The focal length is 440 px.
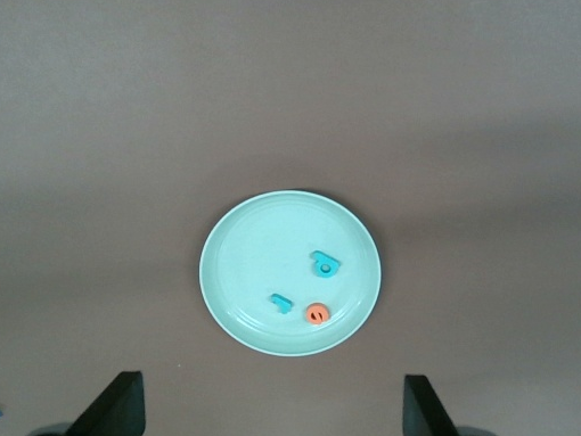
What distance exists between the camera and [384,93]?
0.443m

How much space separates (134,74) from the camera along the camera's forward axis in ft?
1.472

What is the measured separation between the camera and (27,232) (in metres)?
0.505

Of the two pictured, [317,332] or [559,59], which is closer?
[559,59]

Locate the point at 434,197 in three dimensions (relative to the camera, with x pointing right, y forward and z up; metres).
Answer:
(0.157, 0.473, 0.022)

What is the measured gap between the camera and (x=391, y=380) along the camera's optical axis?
0.546 meters

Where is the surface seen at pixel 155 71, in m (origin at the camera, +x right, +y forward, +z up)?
(-0.135, 0.447, 0.147)

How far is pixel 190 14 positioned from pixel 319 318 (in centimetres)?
34.9

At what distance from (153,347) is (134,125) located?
0.268 meters

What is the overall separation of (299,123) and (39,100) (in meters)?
0.268

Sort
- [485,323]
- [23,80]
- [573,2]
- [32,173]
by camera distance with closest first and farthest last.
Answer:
[573,2], [23,80], [32,173], [485,323]

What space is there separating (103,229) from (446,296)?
1.312 ft

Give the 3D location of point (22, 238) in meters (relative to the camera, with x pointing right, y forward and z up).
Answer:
(-0.304, 0.508, -0.023)

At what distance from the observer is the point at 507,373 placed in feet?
1.757

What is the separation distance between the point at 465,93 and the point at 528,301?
0.835 ft

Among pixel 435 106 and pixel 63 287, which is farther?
pixel 63 287

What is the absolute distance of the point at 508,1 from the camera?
1.356ft

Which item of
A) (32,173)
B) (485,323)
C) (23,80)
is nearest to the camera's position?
(23,80)

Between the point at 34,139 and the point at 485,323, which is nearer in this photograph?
the point at 34,139

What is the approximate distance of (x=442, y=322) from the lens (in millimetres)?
517

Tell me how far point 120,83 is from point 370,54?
0.253 metres

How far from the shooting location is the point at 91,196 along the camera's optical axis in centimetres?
48.9

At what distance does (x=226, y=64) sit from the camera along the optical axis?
17.39 inches
